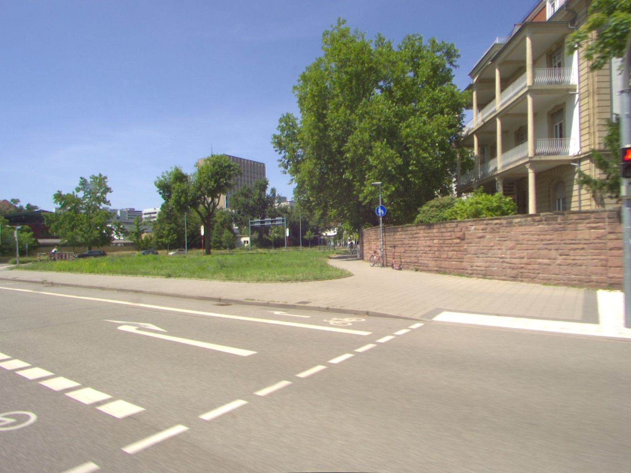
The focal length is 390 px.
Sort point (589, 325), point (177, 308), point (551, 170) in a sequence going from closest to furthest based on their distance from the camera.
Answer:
point (589, 325), point (177, 308), point (551, 170)

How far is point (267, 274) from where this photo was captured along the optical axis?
17381 mm

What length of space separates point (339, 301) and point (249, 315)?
2464mm

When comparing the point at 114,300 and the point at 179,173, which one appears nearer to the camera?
the point at 114,300

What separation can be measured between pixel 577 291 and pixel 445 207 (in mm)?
7084

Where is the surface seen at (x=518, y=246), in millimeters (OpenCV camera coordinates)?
(7114, 337, 13270)

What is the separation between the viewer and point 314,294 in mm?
11957

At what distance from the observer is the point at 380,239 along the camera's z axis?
22.8 m

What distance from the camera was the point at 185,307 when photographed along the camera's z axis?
35.0 feet

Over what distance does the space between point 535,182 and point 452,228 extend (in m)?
11.7

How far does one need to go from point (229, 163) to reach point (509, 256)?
3412 centimetres

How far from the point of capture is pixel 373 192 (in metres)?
25.5

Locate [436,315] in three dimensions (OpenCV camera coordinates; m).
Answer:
(2.73, 1.70, 8.54)

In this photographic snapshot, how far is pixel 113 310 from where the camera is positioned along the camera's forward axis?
1039 cm

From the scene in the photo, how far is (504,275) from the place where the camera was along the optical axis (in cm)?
1374

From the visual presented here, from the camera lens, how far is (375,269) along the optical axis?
2087cm

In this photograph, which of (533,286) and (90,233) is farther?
(90,233)

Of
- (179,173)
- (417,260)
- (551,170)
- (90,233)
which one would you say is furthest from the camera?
(90,233)

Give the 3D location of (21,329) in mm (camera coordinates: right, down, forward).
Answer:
(-5793, 1765, 7837)

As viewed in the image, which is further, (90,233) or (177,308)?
(90,233)

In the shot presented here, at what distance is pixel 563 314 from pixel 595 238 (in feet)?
14.5

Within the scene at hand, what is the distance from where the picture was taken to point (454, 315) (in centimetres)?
852

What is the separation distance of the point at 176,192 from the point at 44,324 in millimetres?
34920
